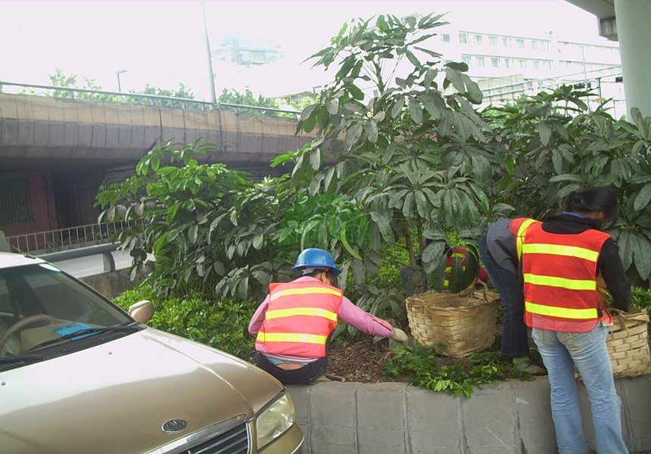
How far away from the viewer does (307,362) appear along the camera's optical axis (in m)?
3.86

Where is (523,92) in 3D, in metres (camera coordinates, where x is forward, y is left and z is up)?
(5.86, -1.90, 1.29)

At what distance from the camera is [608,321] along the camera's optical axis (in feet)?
10.6

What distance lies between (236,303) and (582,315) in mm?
3424

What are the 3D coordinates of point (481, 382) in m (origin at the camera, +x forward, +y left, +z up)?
(3.81, -0.98, -0.97)

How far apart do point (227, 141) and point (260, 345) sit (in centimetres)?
916

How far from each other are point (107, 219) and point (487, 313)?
444 cm

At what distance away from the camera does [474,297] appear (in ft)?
15.5

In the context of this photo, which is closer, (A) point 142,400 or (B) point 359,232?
(A) point 142,400

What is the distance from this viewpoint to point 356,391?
3938 mm

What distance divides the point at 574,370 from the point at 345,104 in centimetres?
274

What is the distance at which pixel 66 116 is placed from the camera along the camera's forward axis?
1169 cm

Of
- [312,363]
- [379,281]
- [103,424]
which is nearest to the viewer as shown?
[103,424]

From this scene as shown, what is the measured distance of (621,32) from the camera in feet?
29.0

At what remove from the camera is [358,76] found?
17.1 feet

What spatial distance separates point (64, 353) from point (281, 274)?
102 inches

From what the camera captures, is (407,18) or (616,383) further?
(407,18)

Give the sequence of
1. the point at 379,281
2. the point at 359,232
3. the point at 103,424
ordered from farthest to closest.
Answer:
1. the point at 379,281
2. the point at 359,232
3. the point at 103,424

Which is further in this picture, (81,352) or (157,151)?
(157,151)

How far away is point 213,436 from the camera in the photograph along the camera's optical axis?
2660mm

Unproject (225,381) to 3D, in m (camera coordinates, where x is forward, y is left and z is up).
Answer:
(2.99, 0.49, -0.76)

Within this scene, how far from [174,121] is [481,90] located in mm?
8935

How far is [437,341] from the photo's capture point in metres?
4.34
